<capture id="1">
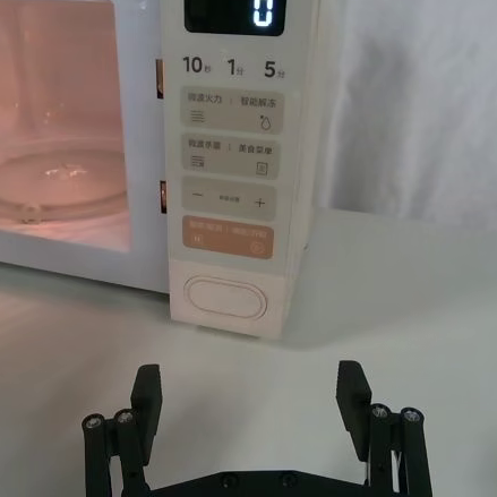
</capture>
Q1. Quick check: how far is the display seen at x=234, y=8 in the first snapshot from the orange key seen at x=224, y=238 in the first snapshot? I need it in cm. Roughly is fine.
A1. 13

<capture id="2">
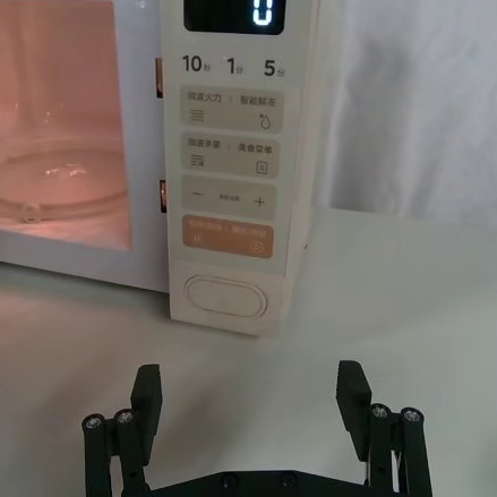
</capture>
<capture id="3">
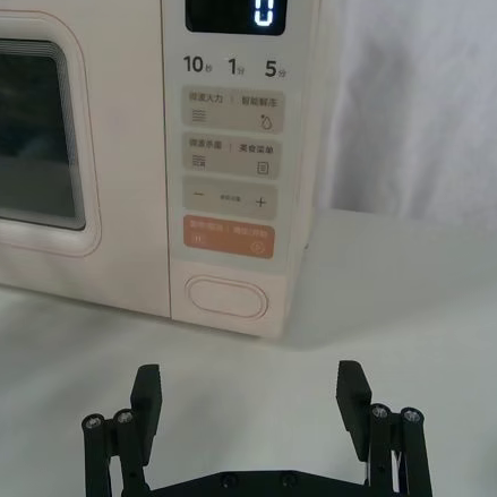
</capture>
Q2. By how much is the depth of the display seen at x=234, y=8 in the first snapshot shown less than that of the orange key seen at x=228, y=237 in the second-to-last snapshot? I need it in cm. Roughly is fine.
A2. 6

